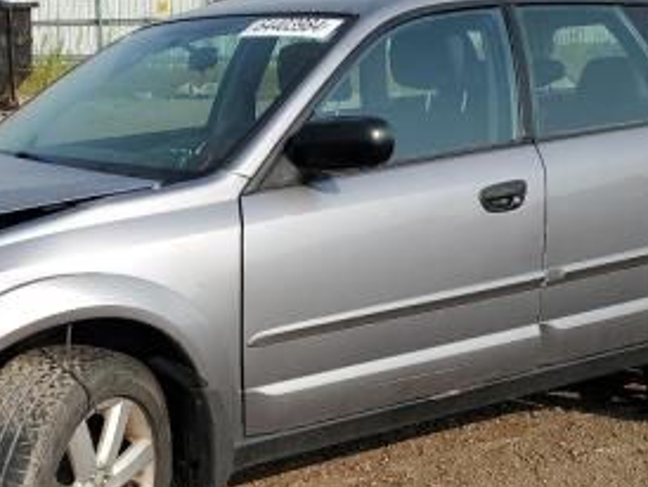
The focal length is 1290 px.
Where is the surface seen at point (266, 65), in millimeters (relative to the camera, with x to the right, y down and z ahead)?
(-185, -561, 4115)

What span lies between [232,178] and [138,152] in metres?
0.51

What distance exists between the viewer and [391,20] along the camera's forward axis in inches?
166

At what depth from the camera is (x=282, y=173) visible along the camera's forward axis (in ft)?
12.5

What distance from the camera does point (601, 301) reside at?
4.67 m

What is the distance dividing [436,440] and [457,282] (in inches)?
41.7

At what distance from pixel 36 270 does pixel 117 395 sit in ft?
1.34

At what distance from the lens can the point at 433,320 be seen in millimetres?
4141

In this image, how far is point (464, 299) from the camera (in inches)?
166

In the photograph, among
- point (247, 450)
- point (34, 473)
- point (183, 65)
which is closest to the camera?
point (34, 473)

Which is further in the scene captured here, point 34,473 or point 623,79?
point 623,79

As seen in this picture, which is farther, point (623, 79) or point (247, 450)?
point (623, 79)

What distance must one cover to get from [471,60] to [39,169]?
150cm

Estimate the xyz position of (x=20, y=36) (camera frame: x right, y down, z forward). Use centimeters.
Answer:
(-452, -309, 1908)

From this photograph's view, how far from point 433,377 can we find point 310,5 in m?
1.30

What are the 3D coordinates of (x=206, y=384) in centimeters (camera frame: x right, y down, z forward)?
(-33, 39, 359)

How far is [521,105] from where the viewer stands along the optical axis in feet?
14.8

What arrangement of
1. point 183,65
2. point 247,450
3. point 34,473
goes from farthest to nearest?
point 183,65 > point 247,450 > point 34,473

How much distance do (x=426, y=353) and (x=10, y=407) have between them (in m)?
1.49

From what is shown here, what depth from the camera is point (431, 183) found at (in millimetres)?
4113

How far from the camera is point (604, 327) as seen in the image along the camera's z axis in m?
4.70

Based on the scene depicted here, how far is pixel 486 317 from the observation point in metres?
4.30

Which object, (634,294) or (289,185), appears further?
(634,294)
